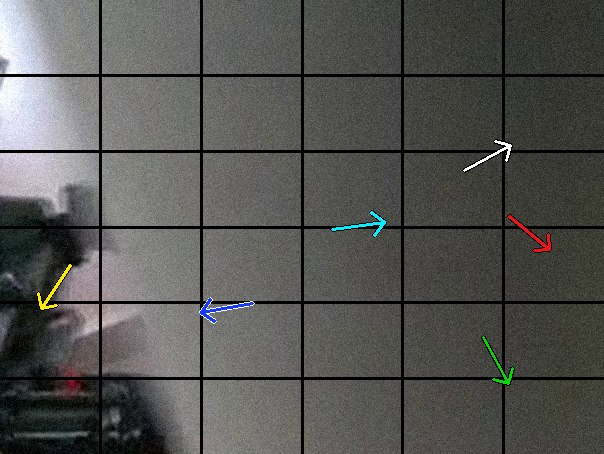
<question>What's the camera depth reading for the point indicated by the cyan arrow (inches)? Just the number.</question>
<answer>2</answer>
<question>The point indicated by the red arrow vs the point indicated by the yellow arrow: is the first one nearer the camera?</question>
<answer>Yes.</answer>
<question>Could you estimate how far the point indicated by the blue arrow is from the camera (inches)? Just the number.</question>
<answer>2</answer>
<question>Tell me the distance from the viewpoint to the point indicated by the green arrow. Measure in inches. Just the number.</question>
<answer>2</answer>
